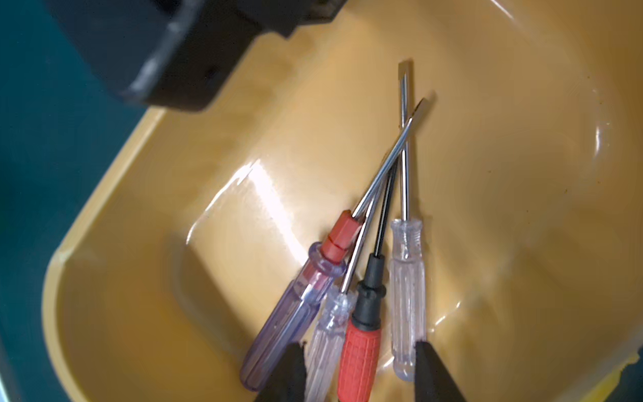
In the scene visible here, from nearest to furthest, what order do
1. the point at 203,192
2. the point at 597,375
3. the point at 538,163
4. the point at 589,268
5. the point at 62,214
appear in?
the point at 597,375
the point at 589,268
the point at 538,163
the point at 203,192
the point at 62,214

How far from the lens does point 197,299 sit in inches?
7.82

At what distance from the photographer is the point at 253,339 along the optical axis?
196mm

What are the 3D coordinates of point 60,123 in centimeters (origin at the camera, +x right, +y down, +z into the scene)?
(-17.2, -4.9, 23.9)

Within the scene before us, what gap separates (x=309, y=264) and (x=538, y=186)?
0.387 feet

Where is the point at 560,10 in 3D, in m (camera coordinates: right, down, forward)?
(0.097, -0.072, 0.127)

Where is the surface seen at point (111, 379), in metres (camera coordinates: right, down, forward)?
(-0.086, 0.068, 0.154)

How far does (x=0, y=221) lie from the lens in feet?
0.819

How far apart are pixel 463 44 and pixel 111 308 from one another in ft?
0.646

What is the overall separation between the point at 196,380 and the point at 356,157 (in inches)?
5.10

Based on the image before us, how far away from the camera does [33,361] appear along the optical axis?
0.813 feet

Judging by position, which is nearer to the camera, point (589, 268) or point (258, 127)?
point (589, 268)

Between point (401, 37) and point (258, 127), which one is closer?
point (401, 37)

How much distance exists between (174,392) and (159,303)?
0.136ft

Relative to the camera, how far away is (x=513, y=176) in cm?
15.9

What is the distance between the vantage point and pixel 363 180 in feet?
0.572

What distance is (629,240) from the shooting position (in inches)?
4.84

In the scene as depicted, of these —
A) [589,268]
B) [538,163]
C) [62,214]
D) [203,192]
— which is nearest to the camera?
[589,268]

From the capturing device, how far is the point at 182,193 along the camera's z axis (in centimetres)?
17.4

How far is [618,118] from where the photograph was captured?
0.440 feet

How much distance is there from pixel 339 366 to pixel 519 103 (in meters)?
0.153

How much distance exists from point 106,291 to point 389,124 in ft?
0.490

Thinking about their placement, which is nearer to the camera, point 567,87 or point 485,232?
point 567,87
